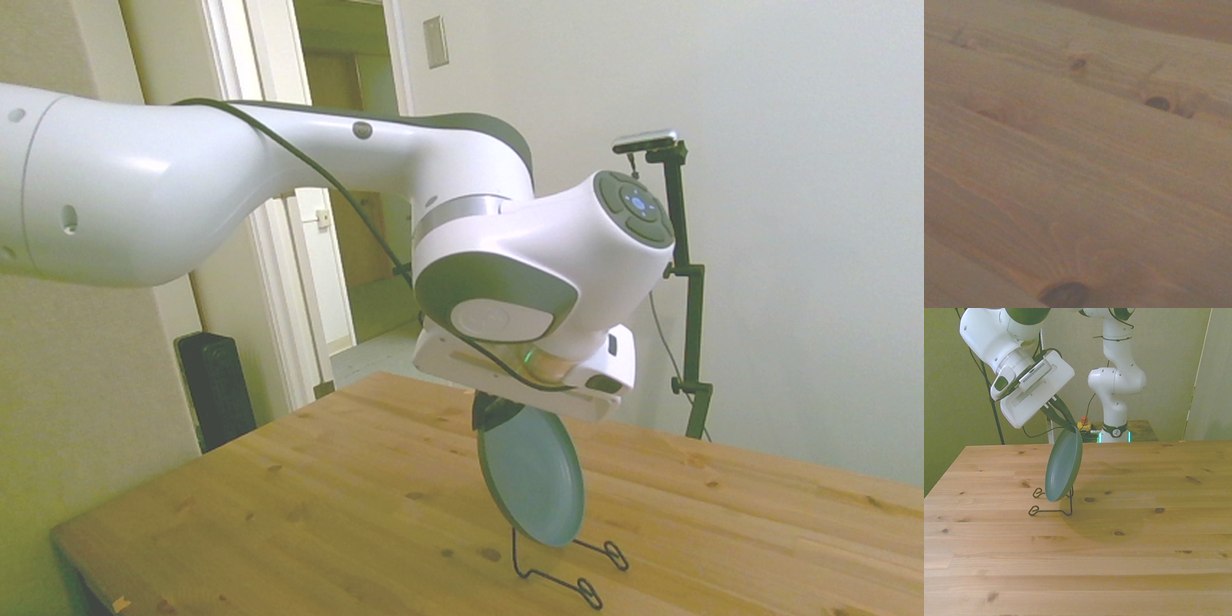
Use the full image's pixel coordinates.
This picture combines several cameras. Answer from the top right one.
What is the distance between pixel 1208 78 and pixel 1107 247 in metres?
0.12

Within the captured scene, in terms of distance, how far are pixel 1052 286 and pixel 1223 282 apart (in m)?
0.10

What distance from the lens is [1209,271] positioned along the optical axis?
16.54 inches

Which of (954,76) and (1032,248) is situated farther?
(954,76)

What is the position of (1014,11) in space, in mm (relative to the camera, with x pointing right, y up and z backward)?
(-49, 109, -634)

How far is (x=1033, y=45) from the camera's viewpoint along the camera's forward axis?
0.60 meters

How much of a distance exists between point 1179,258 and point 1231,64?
13.5 cm

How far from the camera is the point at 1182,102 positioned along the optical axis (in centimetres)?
50.1

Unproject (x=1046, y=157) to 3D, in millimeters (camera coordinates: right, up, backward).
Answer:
(-20, -2, -522)

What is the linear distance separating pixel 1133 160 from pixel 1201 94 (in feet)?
0.19

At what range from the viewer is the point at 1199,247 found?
0.43 m

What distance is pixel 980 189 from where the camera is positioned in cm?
52.9

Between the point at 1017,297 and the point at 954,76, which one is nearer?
the point at 1017,297

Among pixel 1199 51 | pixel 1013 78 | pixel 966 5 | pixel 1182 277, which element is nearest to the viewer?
pixel 1182 277

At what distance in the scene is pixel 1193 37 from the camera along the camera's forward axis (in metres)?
0.53

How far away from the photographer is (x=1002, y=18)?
636 millimetres

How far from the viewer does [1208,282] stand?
16.40 inches
